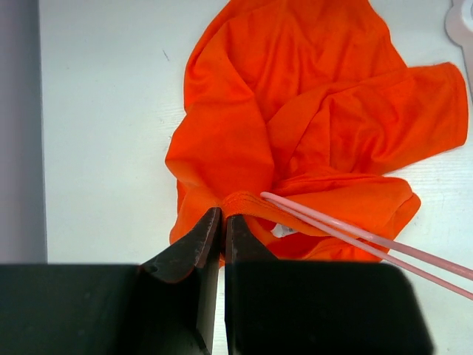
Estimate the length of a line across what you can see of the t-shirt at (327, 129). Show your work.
True size ≈ 32.8 cm
Edges: (180, 125), (467, 133)
Size in pixels = √((467 - 180)² + (133 - 125)²) = 287 px
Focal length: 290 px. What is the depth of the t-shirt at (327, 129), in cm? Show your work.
Distance from the camera = focal length × true size / size in pixels = 290 × 32.8 / 287 = 33.1 cm
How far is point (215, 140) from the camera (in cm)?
30.0
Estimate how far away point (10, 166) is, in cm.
40.6
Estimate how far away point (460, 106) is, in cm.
32.0
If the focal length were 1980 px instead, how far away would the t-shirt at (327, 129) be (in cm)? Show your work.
Distance from the camera = focal length × true size / size in pixels = 1980 × 32.8 / 287 = 226.3 cm
